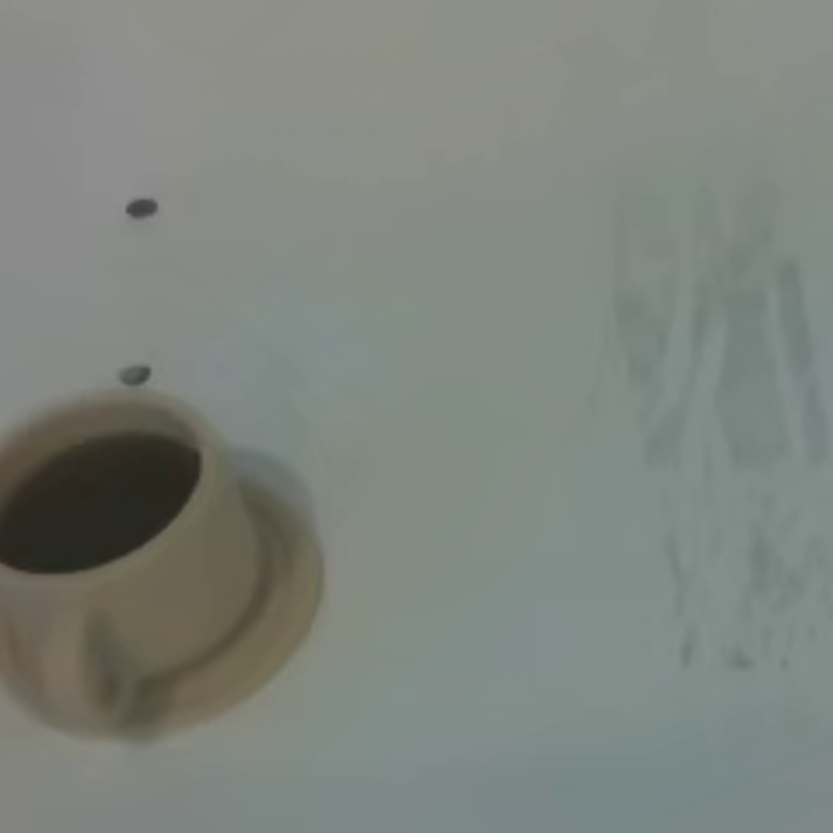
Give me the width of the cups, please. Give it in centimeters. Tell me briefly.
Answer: The width of the cups is 7.4 centimetres.
